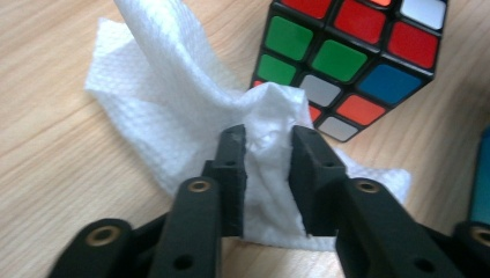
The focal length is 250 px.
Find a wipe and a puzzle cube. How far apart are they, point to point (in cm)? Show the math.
Wipe: pixel (169, 109), depth ~ 10.4 cm
Puzzle cube: pixel (349, 49), depth ~ 8.0 cm
Gap in the image plane ~ 6.7 cm
Depth gap = 10.4 - 8.0 = 2.4 cm
Distance = sqrt(gap in the image plane**2 + depth gap**2) = sqrt(6.7**2 + 2.4**2) = 7.1 cm
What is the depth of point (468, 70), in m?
0.155
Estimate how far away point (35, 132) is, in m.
0.112
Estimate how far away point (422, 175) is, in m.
0.125
